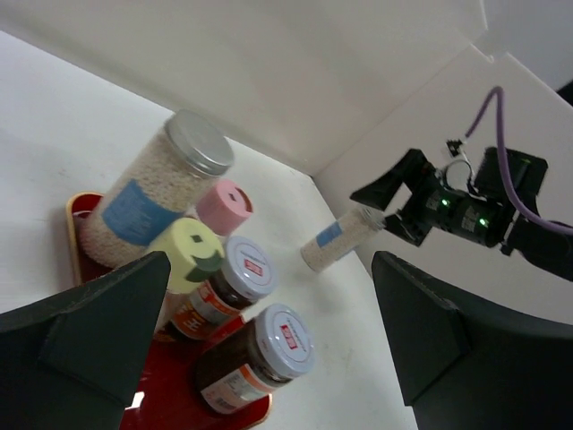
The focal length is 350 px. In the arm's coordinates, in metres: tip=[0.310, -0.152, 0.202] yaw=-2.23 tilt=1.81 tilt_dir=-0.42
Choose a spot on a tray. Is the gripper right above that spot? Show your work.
Tray: at (167, 403)
Where the gripper would land: (65, 428)
Gap right in the image ≈ 0.064 m
Gap up in the image ≈ 0.042 m
Image right, in the arm's axes = (cos(yaw), sin(yaw)) = (cos(-2.23), sin(-2.23)) = (-0.612, -0.790)
Image up, in the arm's axes = (-sin(yaw), cos(yaw)) = (0.790, -0.612)
Move = gap right * image right + gap up * image up = 0.064 * (-0.612, -0.790) + 0.042 * (0.790, -0.612) = (-0.006, -0.076) m
Goal = tip + move = (0.310, -0.152) + (-0.006, -0.076) = (0.304, -0.228) m
Length of the move = sqrt((-0.006)^2 + (-0.076)^2) = 0.076 m
Lined up (within 0.02 m)? 0.076 >= 0.02, so no
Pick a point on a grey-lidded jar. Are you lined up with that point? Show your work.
Grey-lidded jar: at (188, 156)
Where the gripper would land: (65, 428)
Gap right in the image ≈ -0.044 m (measured in the arm's xy plane; from this camera angle, the point appears right of the landing spot)
Gap up in the image ≈ 0.117 m
Image right, in the arm's axes = (cos(yaw), sin(yaw)) = (cos(-2.23), sin(-2.23)) = (-0.612, -0.790)
Image up, in the arm's axes = (-sin(yaw), cos(yaw)) = (0.790, -0.612)
Move = gap right * image right + gap up * image up = -0.044 * (-0.612, -0.790) + 0.117 * (0.790, -0.612) = (0.119, -0.037) m
Goal = tip + move = (0.310, -0.152) + (0.119, -0.037) = (0.429, -0.189) m
Length of the move = sqrt(0.119^2 + (-0.037)^2) = 0.125 m
Lined up (within 0.02 m)? 0.125 >= 0.02, so no
